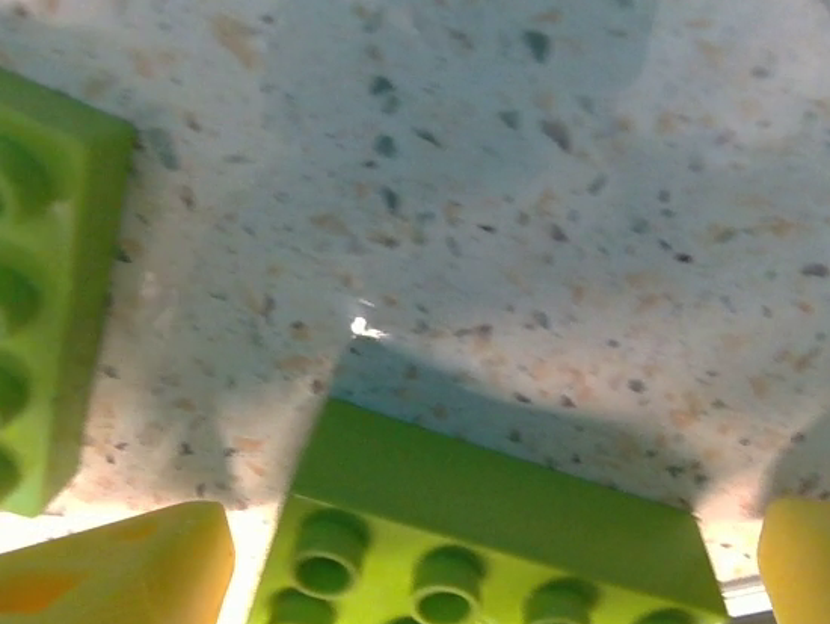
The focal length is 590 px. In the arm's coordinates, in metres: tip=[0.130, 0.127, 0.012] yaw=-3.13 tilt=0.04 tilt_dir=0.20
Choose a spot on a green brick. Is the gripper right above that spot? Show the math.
Green brick: pixel (483, 532)
Spot straight below the gripper: (493, 530)
Gap right in the picture: about -0.001 m
Gap up in the picture: about 0.009 m
Picture right, in the arm's axes = (cos(yaw), sin(yaw)) = (cos(-3.13), sin(-3.13)) = (-1.000, -0.012)
Picture up, in the arm's axes = (-sin(yaw), cos(yaw)) = (0.012, -1.000)
Move = gap right * picture right + gap up * picture up = -0.001 * (-1.000, -0.012) + 0.009 * (0.012, -1.000) = (0.001, -0.009) m
Goal = tip + move = (0.130, 0.127) + (0.001, -0.009) = (0.131, 0.118) m
Length of the move = sqrt(0.001^2 + (-0.009)^2) = 0.009 m
Lined up (within 0.02 m)? 0.009 < 0.02, so yes
